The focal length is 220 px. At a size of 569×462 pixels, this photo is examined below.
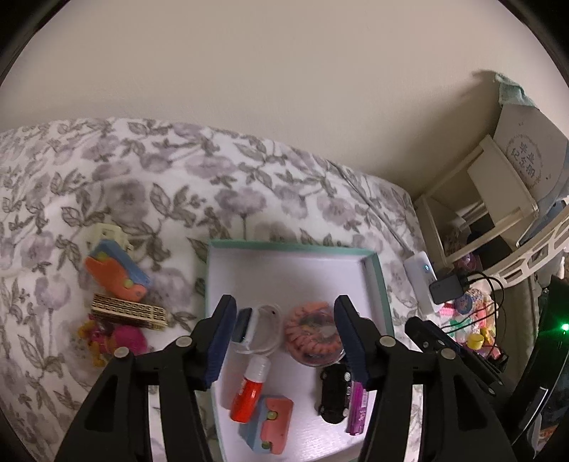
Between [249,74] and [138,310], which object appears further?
[249,74]

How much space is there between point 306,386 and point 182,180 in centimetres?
30.8

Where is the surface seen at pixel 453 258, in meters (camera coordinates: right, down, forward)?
(0.401, 0.033, 0.400)

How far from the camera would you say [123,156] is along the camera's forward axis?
0.26 meters

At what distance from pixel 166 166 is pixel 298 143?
24.9 cm

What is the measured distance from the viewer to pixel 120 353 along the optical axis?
6.0 centimetres

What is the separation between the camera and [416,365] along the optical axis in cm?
6.4

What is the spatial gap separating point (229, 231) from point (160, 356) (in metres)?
0.21

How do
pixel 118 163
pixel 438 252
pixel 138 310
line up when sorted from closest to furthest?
pixel 138 310 → pixel 118 163 → pixel 438 252

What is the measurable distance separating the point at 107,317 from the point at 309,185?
1.124 feet

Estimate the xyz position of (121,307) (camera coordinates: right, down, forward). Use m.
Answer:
(-0.154, 0.060, 0.159)

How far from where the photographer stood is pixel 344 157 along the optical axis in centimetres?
43.0

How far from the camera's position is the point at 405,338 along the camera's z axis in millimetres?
293

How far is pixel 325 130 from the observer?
1.237 feet

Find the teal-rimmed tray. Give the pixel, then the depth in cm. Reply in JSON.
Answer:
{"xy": [386, 302], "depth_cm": 27.4}

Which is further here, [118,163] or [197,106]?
[197,106]

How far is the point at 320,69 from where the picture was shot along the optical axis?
269 mm

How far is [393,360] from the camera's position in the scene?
6.4 centimetres
